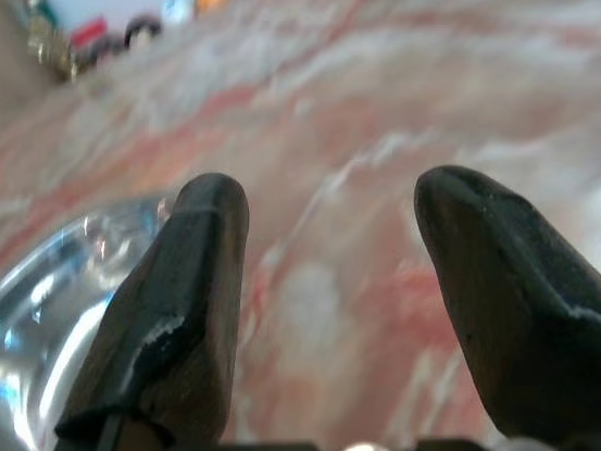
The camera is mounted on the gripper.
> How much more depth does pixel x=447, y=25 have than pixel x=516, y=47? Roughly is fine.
about 6 centimetres
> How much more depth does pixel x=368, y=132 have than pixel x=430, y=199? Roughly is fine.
about 18 centimetres
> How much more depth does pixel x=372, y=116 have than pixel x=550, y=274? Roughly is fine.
about 23 centimetres
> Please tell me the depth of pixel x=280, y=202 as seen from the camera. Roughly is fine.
about 26 centimetres
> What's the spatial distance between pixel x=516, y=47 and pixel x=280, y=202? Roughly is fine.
about 19 centimetres
